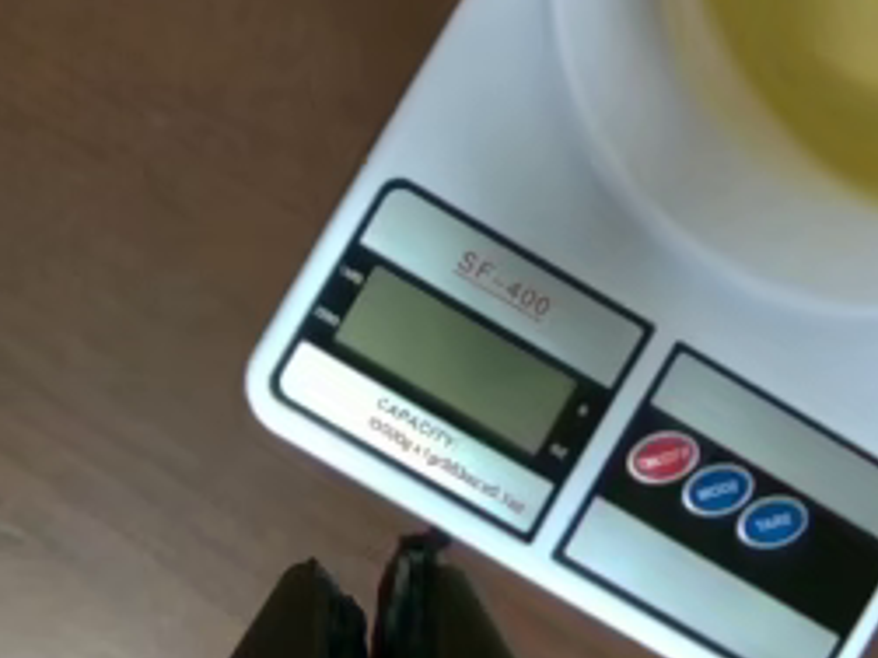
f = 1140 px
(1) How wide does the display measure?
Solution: 1.8cm
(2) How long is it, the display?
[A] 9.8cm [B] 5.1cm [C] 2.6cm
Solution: [B] 5.1cm
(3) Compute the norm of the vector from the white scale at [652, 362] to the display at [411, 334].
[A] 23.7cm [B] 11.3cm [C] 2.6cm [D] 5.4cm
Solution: [D] 5.4cm
